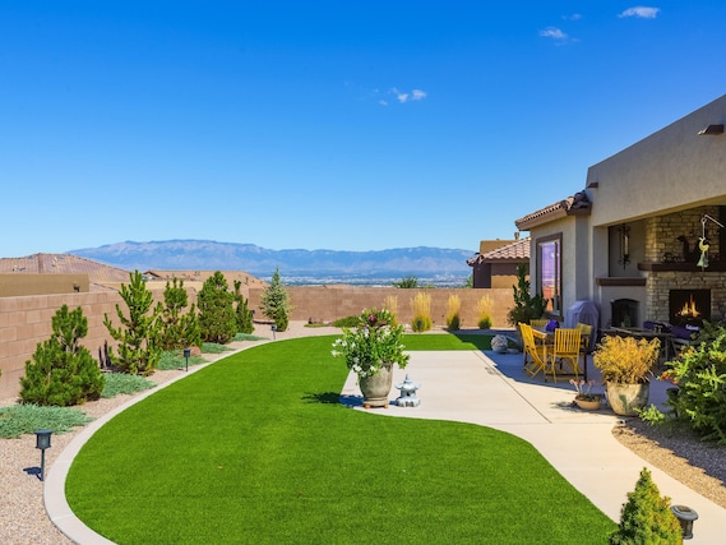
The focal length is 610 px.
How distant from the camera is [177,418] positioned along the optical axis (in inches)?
361

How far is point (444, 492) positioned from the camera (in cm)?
573

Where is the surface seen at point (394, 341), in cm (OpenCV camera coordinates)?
(50, 108, 948)

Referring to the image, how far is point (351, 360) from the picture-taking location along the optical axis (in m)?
9.42

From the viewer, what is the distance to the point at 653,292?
45.0 ft

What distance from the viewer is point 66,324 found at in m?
10.5

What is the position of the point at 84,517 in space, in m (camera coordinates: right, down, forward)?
(-2.40, 2.11, 5.29)

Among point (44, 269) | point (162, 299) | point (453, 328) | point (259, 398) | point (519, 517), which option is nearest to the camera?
point (519, 517)

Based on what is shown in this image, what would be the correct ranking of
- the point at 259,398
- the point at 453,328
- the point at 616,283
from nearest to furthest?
1. the point at 259,398
2. the point at 616,283
3. the point at 453,328

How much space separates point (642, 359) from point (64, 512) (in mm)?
7425

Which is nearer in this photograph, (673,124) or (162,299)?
(673,124)

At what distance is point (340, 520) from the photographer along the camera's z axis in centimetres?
509

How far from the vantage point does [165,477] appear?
20.7ft

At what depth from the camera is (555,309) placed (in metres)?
18.1

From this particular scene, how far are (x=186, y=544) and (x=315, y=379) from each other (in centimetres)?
778

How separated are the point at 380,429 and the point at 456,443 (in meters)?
1.18

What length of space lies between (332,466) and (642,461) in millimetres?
3425

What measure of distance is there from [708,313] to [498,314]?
11478 millimetres

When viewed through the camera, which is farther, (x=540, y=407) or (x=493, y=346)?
(x=493, y=346)

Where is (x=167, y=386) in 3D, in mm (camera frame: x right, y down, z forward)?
(-3860, 2248, 12102)

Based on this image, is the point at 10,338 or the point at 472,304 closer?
the point at 10,338

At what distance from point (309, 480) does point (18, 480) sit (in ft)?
10.0

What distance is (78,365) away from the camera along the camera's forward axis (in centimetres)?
1020
